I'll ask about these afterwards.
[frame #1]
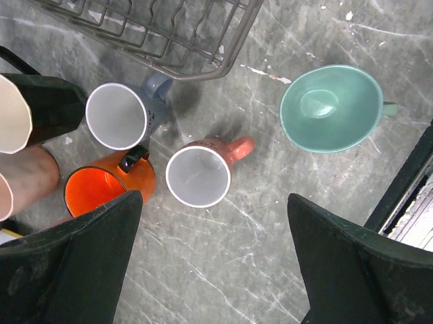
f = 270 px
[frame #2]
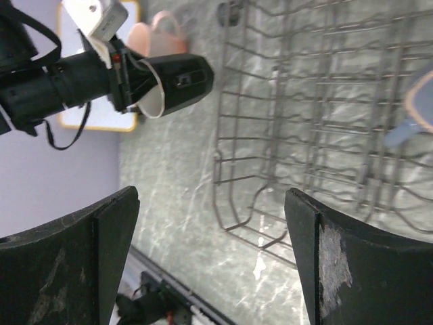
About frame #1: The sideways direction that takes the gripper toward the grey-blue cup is left.
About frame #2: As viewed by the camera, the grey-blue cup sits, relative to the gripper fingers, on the right.
